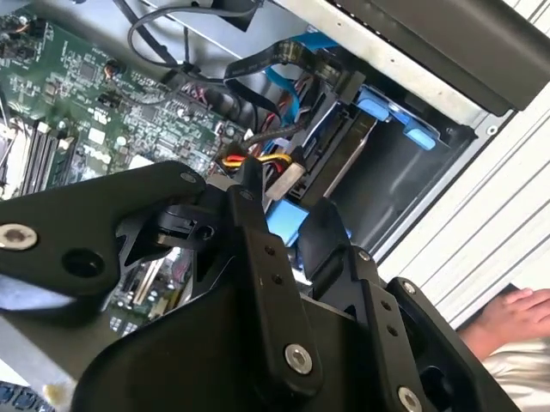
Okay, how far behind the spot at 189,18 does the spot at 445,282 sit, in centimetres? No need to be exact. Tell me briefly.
24 cm farther.
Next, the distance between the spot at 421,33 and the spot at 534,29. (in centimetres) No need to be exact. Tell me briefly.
Just about 5 cm.
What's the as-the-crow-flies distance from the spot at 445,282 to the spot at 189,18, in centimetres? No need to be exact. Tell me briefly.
I get 42 cm.
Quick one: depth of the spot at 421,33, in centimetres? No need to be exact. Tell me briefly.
Its depth is about 14 cm.
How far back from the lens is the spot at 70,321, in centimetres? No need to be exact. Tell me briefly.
Around 6 cm.
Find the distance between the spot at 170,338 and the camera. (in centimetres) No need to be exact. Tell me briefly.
Somewhere near 6 cm.
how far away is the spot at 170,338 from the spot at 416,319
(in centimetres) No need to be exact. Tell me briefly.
The distance is about 7 cm.
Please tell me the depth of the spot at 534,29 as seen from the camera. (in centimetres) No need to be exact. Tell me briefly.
Approximately 15 cm.
